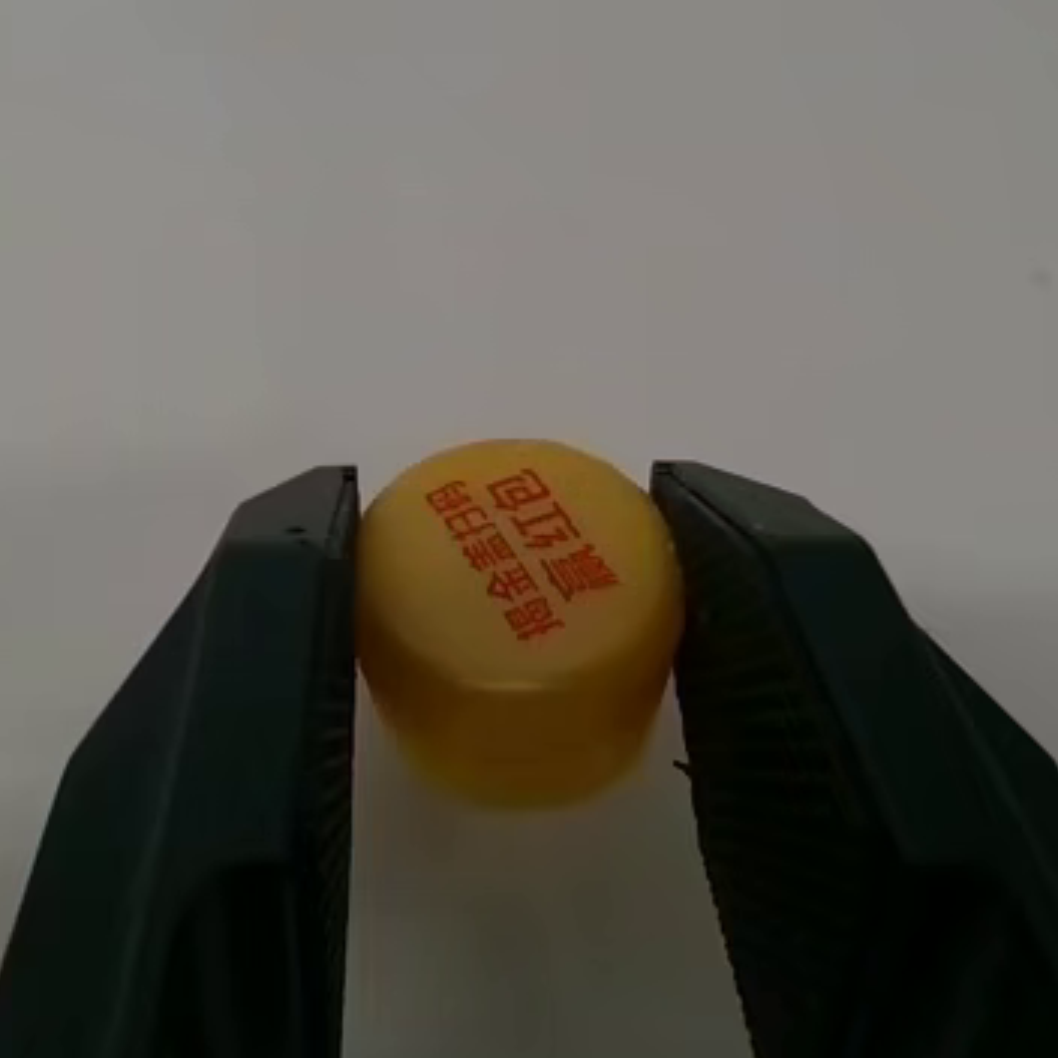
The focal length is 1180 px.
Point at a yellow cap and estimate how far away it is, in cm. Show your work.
Pixel: (521, 587)
Edges: (519, 443), (519, 804)
Span in the image = 804 − 443 = 361 px
Physical span ≈ 2.8 cm
Distance from the camera = focal length × physical span / span in the image = 1180 × 2.8 / 361 = 9.2 cm
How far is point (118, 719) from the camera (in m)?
0.068
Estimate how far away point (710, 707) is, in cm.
8.5
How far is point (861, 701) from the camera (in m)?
0.065
